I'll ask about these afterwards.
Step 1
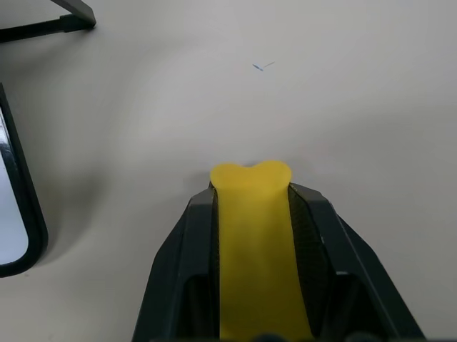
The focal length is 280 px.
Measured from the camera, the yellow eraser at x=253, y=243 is 0.088 metres away.
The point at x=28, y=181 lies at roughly 0.094 metres from the camera.
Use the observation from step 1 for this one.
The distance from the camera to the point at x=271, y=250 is 0.087 metres.
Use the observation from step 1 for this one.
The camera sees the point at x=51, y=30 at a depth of 0.132 metres.
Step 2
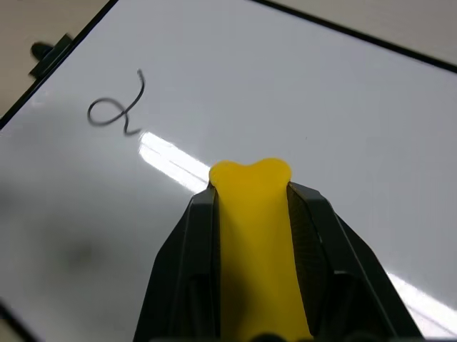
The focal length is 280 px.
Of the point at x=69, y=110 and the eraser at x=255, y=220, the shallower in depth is the eraser at x=255, y=220.
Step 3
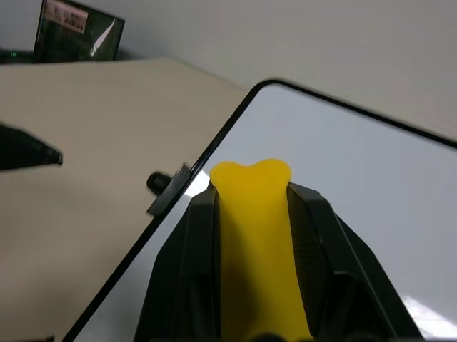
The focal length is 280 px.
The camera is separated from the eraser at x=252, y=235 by 0.094 metres.
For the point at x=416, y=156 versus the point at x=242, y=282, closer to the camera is the point at x=242, y=282.
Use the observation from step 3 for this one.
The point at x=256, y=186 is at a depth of 0.101 metres.
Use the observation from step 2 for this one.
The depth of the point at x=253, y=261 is 0.090 metres.
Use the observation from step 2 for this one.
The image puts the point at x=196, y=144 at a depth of 0.142 metres.
